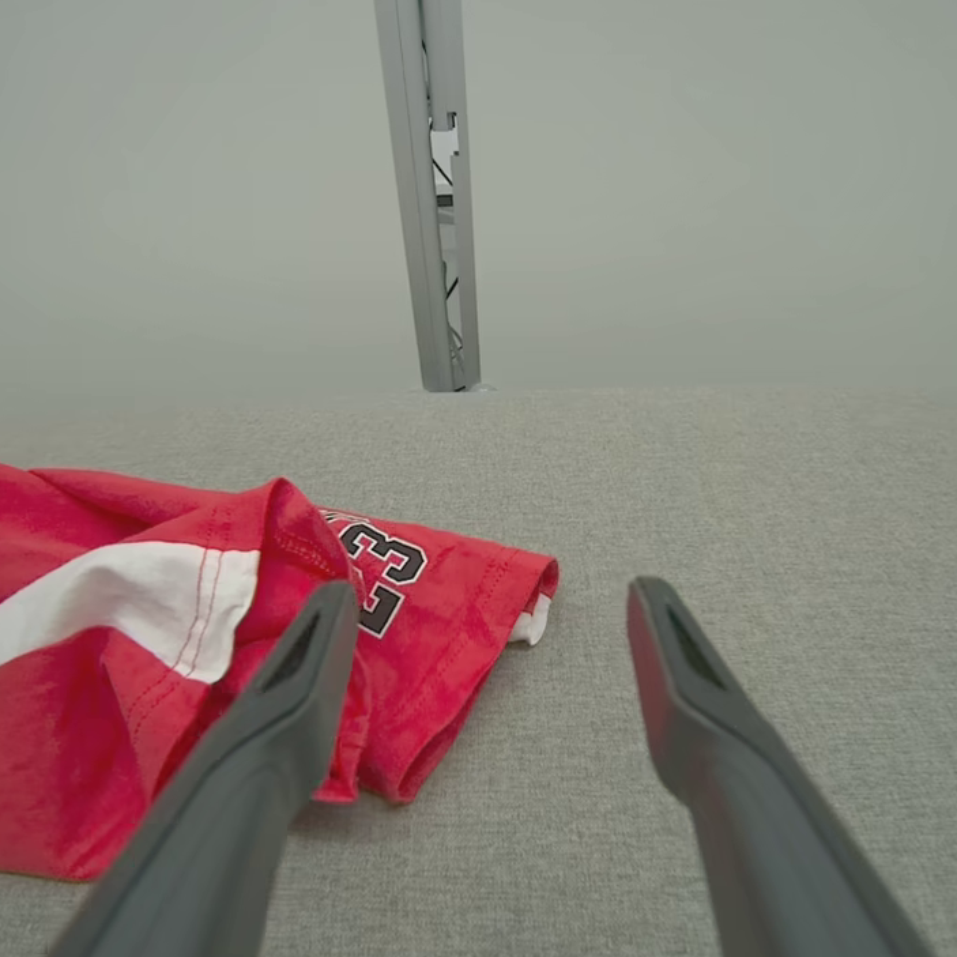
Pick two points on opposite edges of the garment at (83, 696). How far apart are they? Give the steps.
Actual span ≈ 13.9 cm
Edge pixels: (60, 875), (113, 474)
Span in pixels = √((113 - 60)² + (875 - 474)²) = 404 px
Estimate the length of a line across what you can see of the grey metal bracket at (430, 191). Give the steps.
Actual span ≈ 6.9 cm
Edge pixels: (398, 195), (470, 188)
Span in pixels = √((470 - 398)² + (195 - 188)²) = 72 px
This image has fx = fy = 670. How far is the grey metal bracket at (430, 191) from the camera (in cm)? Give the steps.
Distance from the camera = focal length · actual span / span in pixels = 670 · 6.9 / 72 = 64.2 cm
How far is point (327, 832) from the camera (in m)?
0.197
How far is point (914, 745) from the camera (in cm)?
21.1
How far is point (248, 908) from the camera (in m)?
0.066
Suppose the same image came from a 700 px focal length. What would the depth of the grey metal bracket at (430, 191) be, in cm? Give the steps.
Distance from the camera = focal length · actual span / span in pixels = 700 · 6.9 / 72 = 67.1 cm
